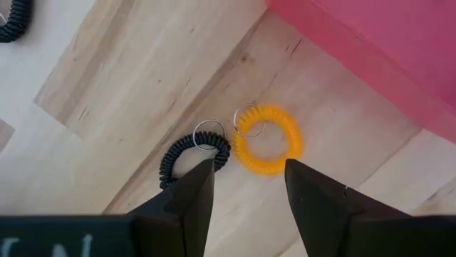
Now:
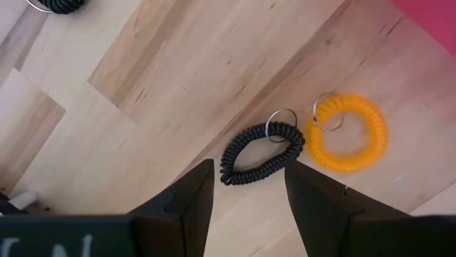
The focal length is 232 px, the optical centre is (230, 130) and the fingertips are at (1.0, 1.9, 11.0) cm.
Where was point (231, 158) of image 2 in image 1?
[168, 166]
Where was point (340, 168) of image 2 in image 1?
[267, 171]
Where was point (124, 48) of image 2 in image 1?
[65, 71]
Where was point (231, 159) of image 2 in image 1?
[168, 167]
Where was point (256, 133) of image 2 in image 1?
[187, 142]
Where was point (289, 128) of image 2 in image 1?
[215, 136]
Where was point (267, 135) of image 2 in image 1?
[196, 144]
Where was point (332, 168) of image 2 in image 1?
[259, 171]
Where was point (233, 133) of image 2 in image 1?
[169, 144]
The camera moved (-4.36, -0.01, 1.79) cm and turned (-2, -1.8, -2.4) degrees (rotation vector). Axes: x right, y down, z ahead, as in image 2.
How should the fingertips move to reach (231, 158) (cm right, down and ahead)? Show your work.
Match in image 1: (168, 166)
Lens distortion: small
Without the rotation = (168, 166) rotated by (2, 1.8, 2.4) degrees = (175, 155)
Shift in x = 175 - 231 = -56 px
Pixels from centre = 175 - 230 = -55 px
Depth = (focal length · move right - pixels from centre · move ahead) / shift = (232 · (-4.36) - (-55) · 1.79) / (-56) = (-1011.52 - (-98.45)) / (-56) = -913.07 / (-56) = 16.3 cm
Right of the camera = (x - centre x) · depth / focal length = (231 - 230) · 16.3 / 232 = 0.1 cm
Down from the camera = (y - centre y) · depth / focal length = (158 - 130) · 16.3 / 232 = 2.0 cm
Offset = (right, down, depth) - fingertips = (0.1, 2.0, 16.3) - (1.0, 1.9, 11.0) = (-0.9, 0.1, 5.3) cm
Between the fingers? no
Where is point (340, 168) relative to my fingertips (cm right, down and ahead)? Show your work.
Match in image 1: (267, 171)
Lens distortion: small
Without the rotation = (267, 171) rotated by (2, 1.8, 2.4) degrees = (273, 165)
Shift in x = 273 - 340 = -67 px
Pixels from centre = 273 - 230 = 43 px
Depth = (focal length · move right - pixels from centre · move ahead) / shift = (232 · (-4.36) - 43 · 1.79) / (-67) = (-1011.52 - 76.97) / (-67) = -1088.49 / (-67) = 16.2 cm
Right of the camera = (x - centre x) · depth / focal length = (340 - 230) · 16.2 / 232 = 7.7 cm
Down from the camera = (y - centre y) · depth / focal length = (168 - 130) · 16.2 / 232 = 2.7 cm
Offset = (right, down, depth) - fingertips = (7.7, 2.7, 16.2) - (1.0, 1.9, 11.0) = (6.7, 0.8, 5.2) cm
Between the fingers? no
